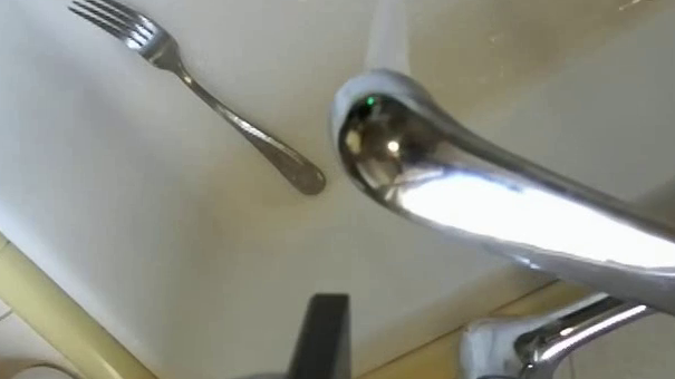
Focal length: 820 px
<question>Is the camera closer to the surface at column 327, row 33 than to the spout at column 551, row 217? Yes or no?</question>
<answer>No</answer>
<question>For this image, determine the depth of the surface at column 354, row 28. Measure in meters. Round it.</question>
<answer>0.57m</answer>
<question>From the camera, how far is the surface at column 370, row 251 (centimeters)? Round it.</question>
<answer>56cm</answer>
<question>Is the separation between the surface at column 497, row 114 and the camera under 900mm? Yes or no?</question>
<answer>Yes</answer>
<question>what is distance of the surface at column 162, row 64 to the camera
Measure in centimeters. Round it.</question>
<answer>60cm</answer>
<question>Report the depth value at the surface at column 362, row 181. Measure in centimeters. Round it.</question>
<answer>20cm</answer>
